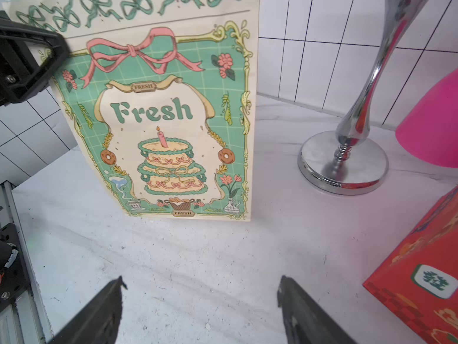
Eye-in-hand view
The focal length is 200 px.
left/right + up/down from the gripper axis to the paper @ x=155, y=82
Round it. Spell it out.
five centimetres left; eight centimetres up
Ignoring left-right and up-down, how far ahead of the fingers along the approach axis is the paper? Round it. Spell it out.
fifteen centimetres
